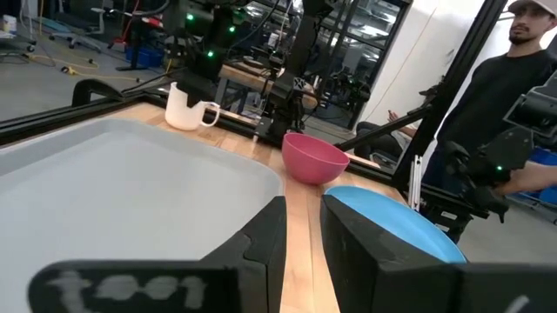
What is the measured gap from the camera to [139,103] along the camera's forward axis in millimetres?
732

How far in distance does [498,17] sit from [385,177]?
46.3cm

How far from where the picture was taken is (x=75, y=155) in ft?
1.445

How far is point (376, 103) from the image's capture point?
154.29 inches

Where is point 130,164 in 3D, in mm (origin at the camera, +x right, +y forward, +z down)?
(-251, 467, 10)

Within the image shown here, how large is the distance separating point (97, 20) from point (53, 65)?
1.512 metres

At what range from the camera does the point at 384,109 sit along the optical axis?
392.1 cm

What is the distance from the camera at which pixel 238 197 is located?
0.484m

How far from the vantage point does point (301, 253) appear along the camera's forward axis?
1.368 ft

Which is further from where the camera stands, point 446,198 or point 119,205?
point 446,198

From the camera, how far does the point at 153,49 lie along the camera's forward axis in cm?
380.6

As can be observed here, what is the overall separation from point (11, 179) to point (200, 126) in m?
0.411

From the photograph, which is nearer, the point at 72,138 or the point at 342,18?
the point at 72,138

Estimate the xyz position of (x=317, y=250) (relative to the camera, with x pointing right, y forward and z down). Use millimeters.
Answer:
(56, 435, 142)

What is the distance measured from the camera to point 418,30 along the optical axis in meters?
3.606

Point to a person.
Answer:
(513, 87)

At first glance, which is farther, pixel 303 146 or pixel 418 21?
pixel 418 21

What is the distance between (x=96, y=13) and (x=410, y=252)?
18.098 ft
